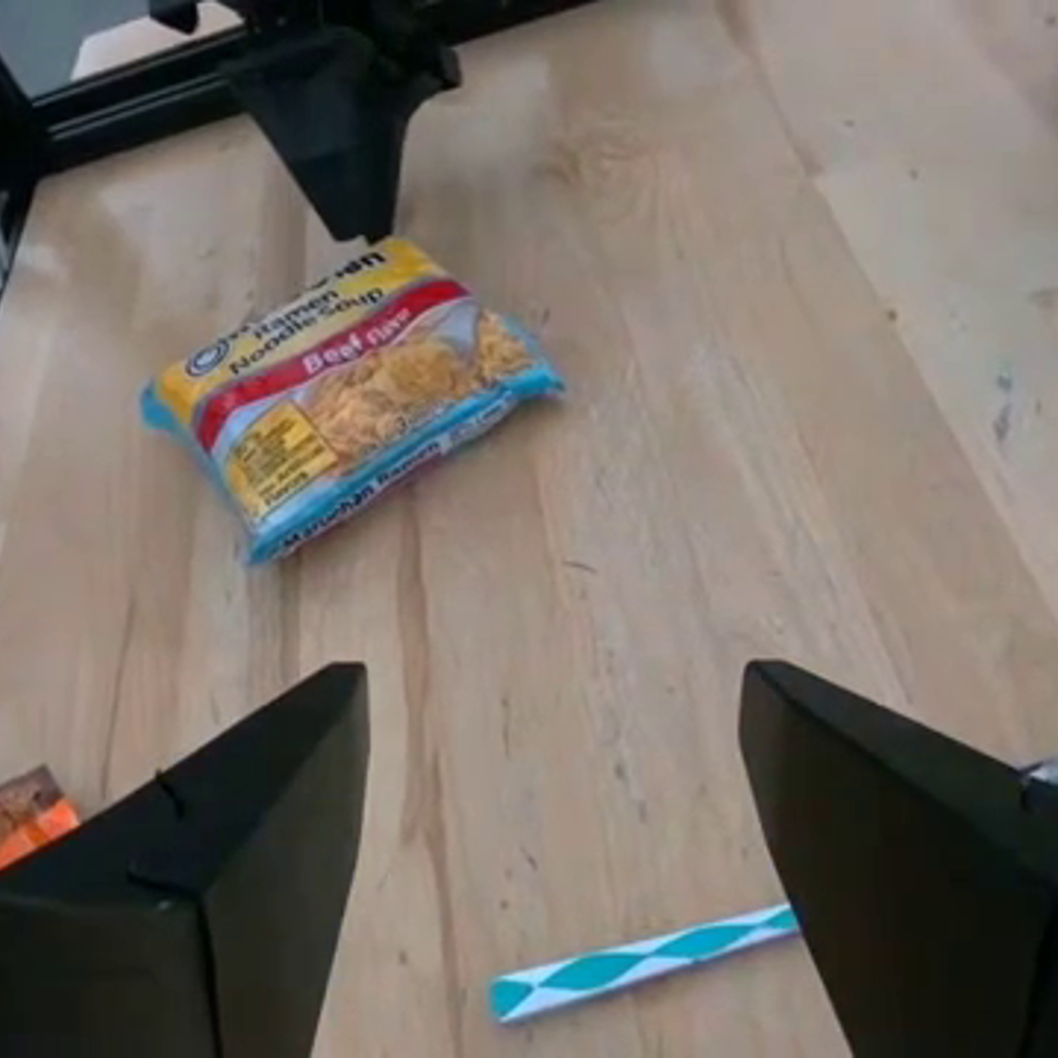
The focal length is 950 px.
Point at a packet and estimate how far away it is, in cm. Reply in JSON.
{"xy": [354, 389], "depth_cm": 35.1}
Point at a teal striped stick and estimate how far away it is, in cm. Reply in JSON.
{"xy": [648, 965], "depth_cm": 24.2}
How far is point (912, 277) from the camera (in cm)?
36.2
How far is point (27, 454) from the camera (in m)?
0.45
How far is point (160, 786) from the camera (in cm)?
7.4
